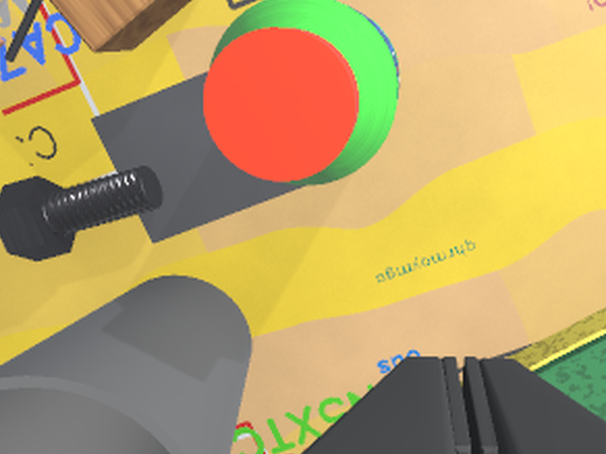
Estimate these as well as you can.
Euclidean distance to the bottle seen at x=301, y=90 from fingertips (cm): 6.5
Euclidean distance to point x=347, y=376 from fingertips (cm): 17.1
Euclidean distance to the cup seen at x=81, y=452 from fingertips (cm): 17.7
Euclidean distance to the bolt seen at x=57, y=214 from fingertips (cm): 18.0
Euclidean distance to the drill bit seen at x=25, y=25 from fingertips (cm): 20.6
